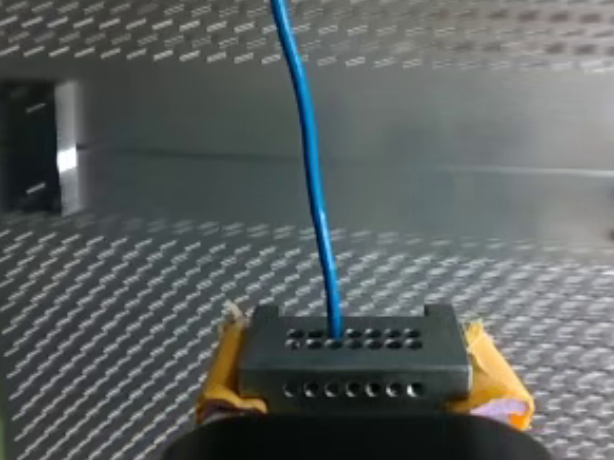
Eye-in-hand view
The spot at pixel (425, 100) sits 44.5 centimeters from the camera.
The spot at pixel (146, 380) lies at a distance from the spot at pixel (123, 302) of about 7.0 centimeters.
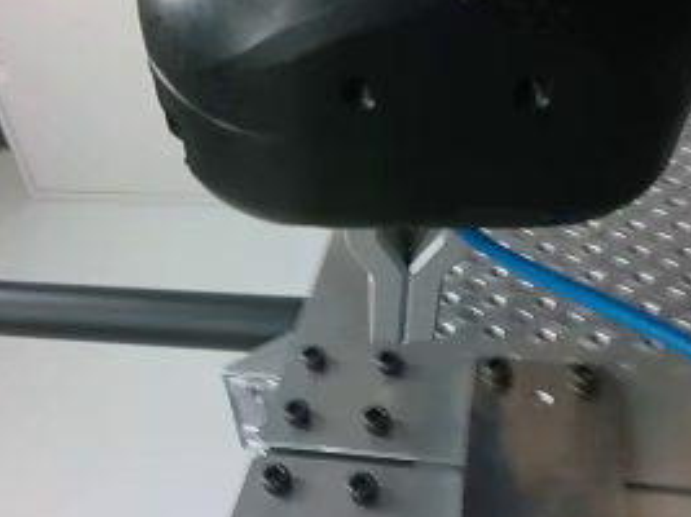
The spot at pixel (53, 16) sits 152.8 centimeters from the camera.
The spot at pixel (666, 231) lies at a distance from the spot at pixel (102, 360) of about 116.6 centimeters.
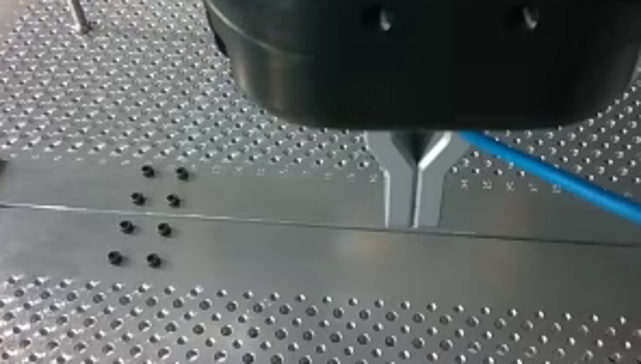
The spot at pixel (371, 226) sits 54.2 centimeters from the camera.
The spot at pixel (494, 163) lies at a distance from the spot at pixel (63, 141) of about 39.0 centimeters.
